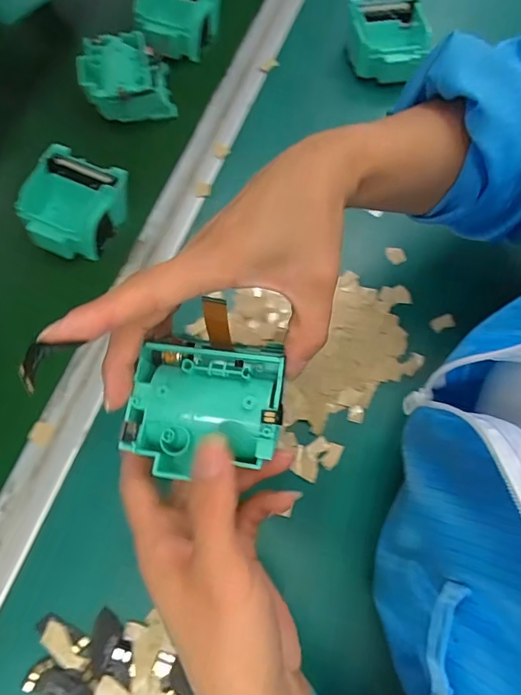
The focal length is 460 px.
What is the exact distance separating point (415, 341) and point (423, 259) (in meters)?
0.076

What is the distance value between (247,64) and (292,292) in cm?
37.3

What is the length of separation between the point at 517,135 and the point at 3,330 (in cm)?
46.8

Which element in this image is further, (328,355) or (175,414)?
(328,355)

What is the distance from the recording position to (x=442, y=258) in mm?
405

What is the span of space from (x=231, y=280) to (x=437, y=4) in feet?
2.712

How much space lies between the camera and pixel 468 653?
193 mm

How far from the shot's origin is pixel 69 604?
31.7 centimetres

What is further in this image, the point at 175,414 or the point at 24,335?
the point at 24,335

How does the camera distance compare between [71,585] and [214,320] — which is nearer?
[214,320]

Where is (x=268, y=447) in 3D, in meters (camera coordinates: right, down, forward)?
(0.004, 0.047, 0.217)

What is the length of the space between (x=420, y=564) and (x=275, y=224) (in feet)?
0.614

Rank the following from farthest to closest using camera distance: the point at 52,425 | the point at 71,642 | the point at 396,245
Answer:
the point at 396,245
the point at 52,425
the point at 71,642

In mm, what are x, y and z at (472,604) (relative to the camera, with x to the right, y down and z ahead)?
(92, 111, 201)

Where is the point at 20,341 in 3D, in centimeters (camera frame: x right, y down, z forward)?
(-24.7, -0.6, 47.8)

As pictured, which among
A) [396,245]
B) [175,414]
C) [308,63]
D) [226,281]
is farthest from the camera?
[308,63]

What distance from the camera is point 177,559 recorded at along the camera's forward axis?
8.08 inches

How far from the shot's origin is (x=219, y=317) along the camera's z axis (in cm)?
23.5

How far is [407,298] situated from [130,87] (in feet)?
1.043

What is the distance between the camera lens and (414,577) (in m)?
0.242

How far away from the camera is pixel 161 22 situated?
0.467 meters

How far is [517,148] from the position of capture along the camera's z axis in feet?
0.853

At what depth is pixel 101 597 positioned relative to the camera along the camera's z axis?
318mm
